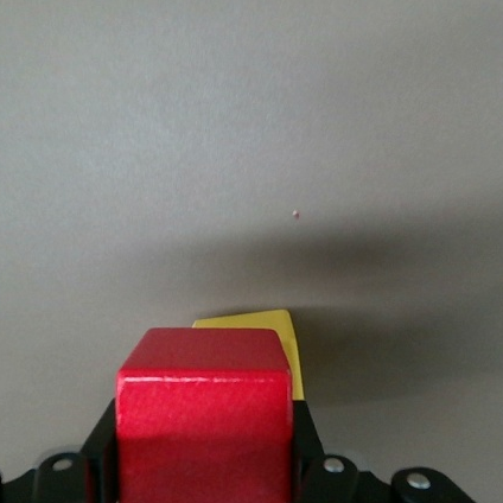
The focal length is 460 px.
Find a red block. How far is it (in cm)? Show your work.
Pixel: (203, 399)
Edges: (116, 428), (292, 428)
Apparent span = 292 - 116 = 176 px
Real span: about 5.0 cm
Depth = focal length * real span / apparent span = 460 * 5.0 / 176 = 13.1 cm
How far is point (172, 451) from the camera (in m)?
0.13
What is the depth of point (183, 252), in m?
0.24
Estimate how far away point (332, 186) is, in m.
0.23
